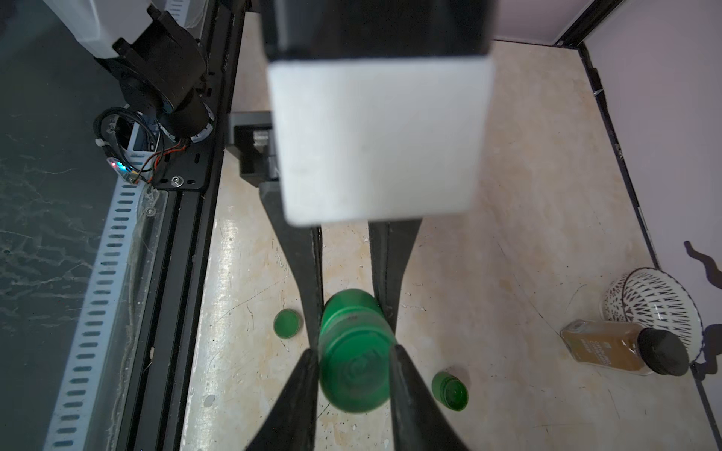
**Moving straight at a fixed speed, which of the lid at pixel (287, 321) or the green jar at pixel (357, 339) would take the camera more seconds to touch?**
The lid.

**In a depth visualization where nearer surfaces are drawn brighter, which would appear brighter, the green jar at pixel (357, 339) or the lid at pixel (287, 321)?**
The green jar.

